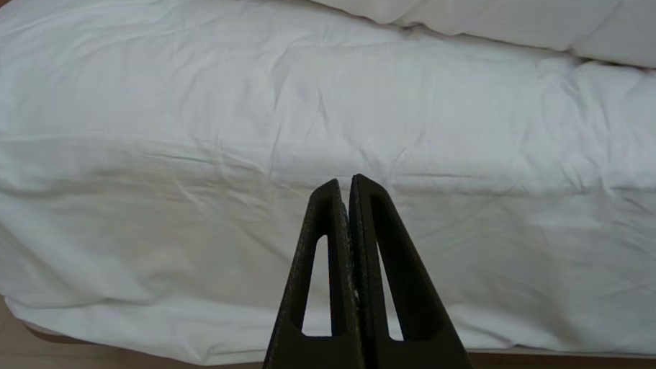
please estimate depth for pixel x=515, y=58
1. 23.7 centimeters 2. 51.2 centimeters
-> 2. 51.2 centimeters
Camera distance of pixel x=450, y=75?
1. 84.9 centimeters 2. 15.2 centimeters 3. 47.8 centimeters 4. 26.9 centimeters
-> 3. 47.8 centimeters
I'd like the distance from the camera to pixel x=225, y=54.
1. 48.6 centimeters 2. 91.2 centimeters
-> 1. 48.6 centimeters
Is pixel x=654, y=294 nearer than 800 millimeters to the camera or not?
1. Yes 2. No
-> 1. Yes
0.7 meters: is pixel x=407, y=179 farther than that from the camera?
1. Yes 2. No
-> 2. No
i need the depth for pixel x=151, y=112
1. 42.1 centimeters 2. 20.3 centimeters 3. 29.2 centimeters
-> 1. 42.1 centimeters
